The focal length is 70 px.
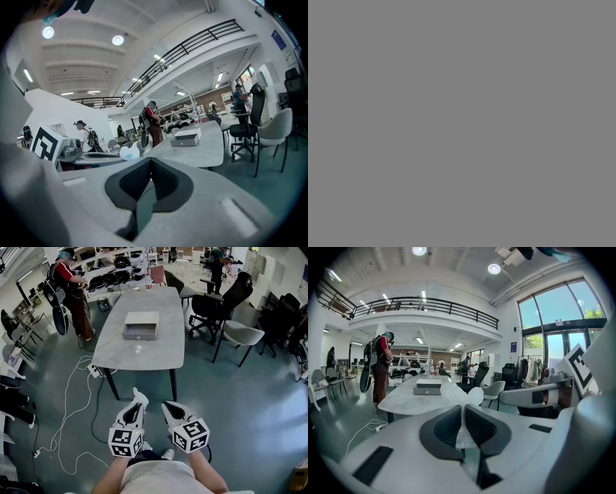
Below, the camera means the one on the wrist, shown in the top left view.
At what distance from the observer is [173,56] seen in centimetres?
237.2

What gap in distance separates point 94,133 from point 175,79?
3.29 meters

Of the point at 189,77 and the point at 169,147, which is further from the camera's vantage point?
the point at 189,77

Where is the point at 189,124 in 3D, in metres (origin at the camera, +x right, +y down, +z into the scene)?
(1.450, 0.108, 2.723)

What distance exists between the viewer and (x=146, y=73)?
377.9 cm

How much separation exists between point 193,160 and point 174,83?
3.69 metres

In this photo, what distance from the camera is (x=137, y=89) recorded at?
187.19 inches

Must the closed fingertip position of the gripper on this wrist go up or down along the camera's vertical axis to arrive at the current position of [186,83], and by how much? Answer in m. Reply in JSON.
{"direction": "up", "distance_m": 2.201}

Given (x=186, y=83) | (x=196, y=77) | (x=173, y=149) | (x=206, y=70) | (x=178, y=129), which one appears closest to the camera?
(x=173, y=149)

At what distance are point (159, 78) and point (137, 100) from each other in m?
1.90

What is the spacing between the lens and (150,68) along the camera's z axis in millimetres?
3236

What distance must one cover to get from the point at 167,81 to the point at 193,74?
4.795ft

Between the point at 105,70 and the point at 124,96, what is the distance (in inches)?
108.68

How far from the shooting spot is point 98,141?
61.12 inches

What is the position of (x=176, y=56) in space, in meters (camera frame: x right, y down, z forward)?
(0.960, -2.693, 2.320)

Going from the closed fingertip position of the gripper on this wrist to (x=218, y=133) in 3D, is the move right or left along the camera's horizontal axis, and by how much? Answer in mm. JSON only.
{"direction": "right", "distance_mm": 635}

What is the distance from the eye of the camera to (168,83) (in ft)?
9.63

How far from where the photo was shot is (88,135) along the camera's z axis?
133.3 centimetres

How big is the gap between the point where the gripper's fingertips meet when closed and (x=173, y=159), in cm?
42.1

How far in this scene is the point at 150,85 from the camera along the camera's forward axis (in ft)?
10.49

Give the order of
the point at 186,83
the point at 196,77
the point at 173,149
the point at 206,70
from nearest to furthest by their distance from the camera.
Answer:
the point at 173,149
the point at 206,70
the point at 196,77
the point at 186,83

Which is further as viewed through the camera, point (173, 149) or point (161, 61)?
point (161, 61)

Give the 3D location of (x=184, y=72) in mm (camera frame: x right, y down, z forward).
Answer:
(1136, -1765, 2214)

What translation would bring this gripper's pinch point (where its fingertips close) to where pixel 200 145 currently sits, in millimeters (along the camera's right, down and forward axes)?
(379, 133, 384)

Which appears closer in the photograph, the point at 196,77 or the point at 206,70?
the point at 206,70

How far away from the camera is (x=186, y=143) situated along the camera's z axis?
56.0 centimetres

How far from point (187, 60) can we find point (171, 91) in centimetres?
233.7
